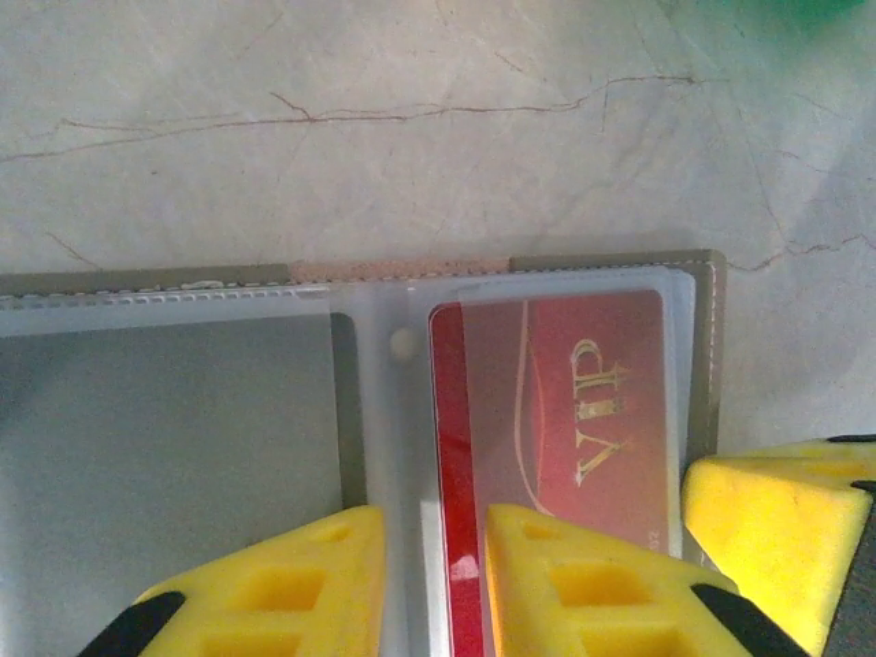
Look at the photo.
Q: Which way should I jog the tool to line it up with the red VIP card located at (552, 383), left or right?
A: Right
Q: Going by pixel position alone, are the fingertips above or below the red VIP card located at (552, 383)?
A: Below
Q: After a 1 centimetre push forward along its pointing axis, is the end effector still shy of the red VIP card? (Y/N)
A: Y
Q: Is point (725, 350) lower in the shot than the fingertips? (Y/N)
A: N
